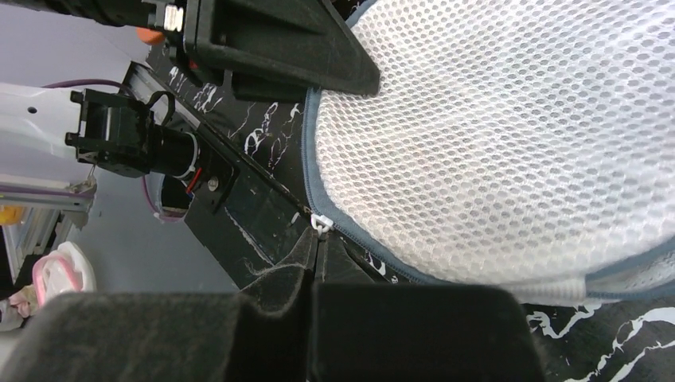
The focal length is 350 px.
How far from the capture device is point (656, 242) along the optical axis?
3.16 inches

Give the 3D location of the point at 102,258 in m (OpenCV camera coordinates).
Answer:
(-0.424, 0.115, 0.615)

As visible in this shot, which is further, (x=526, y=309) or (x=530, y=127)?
(x=526, y=309)

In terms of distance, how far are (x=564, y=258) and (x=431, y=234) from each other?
3.8 cm

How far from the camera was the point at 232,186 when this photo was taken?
434mm

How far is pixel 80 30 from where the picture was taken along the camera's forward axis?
574 mm

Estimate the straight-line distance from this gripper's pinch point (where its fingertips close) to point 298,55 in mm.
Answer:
80

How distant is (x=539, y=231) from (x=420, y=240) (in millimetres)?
35

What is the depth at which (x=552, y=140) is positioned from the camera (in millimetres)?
106

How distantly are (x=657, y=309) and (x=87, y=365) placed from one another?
271mm

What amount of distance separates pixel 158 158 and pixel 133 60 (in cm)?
35.4

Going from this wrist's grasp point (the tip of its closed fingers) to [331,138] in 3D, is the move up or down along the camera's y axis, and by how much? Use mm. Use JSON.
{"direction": "up", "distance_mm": 41}

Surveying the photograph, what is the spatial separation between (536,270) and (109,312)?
0.101m

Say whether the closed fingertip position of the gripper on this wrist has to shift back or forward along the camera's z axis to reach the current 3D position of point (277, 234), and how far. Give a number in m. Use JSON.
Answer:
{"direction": "forward", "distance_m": 0.228}

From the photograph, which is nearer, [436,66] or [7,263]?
[436,66]

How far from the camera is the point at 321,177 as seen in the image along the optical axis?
0.138 m

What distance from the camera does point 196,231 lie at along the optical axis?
46.1cm

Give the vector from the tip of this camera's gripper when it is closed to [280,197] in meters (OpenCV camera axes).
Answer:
(-0.056, -0.014, 0.235)

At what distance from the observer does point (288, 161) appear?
1.256 ft

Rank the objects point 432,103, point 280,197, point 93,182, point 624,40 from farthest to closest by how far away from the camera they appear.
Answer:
point 93,182 > point 280,197 > point 432,103 > point 624,40

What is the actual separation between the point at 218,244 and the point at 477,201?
37.8cm

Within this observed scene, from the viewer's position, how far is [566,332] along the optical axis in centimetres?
21.9

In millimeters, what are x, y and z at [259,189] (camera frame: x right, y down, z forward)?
(-93, -6, 406)

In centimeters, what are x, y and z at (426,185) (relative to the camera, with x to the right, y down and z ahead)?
(3.1, -0.3, 12.0)

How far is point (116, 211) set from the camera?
61.1 cm

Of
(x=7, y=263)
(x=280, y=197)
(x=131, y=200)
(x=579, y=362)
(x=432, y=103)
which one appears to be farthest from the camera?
(x=7, y=263)

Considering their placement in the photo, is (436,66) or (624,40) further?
(436,66)
